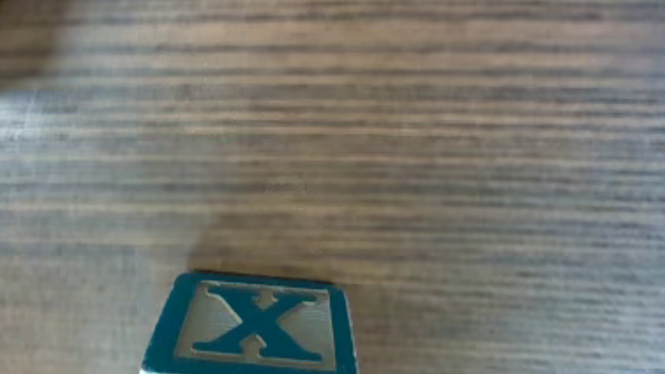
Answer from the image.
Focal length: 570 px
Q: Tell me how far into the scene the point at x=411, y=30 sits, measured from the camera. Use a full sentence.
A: Looking through the camera, the point at x=411, y=30 is about 88 mm away.
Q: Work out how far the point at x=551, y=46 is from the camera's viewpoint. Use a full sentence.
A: The point at x=551, y=46 lies at roughly 90 mm from the camera.
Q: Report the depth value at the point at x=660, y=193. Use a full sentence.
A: Relative to the camera, the point at x=660, y=193 sits at a depth of 98 mm.
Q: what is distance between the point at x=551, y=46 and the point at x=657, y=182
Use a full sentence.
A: The point at x=551, y=46 and the point at x=657, y=182 are 28 mm apart.
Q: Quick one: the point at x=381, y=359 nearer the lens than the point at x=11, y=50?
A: no
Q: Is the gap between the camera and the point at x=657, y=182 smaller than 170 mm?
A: yes
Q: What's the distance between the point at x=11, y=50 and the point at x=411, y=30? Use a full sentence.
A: The Euclidean distance from the point at x=11, y=50 to the point at x=411, y=30 measures 62 mm.
